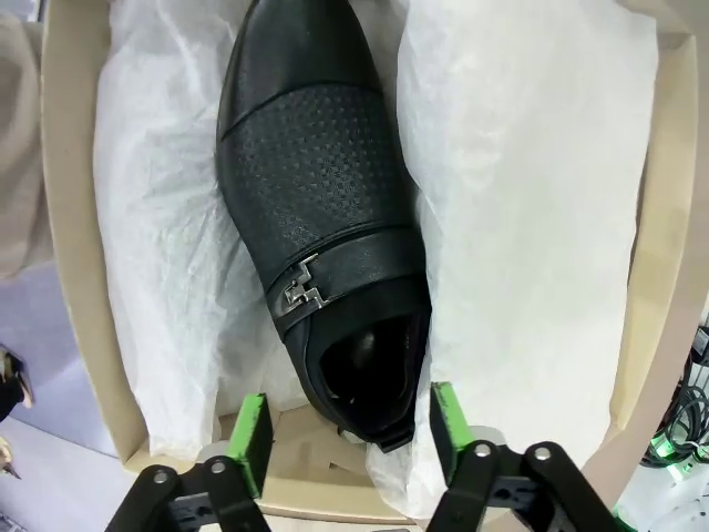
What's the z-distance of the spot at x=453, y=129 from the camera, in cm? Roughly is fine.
The camera is 15 centimetres from the spot at x=453, y=129.
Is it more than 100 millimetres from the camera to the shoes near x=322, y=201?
Yes
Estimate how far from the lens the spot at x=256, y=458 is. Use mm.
Approximately 109 millimetres.
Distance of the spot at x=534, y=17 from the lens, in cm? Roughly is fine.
Approximately 14 centimetres.
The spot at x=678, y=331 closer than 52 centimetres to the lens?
Yes
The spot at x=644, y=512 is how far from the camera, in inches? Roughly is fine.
The spot at x=644, y=512 sits about 18 inches away.
